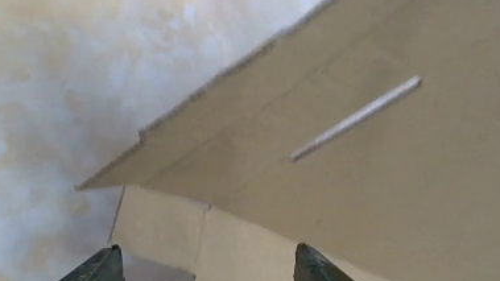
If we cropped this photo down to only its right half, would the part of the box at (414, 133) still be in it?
Yes
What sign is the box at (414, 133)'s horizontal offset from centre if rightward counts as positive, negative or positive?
Positive
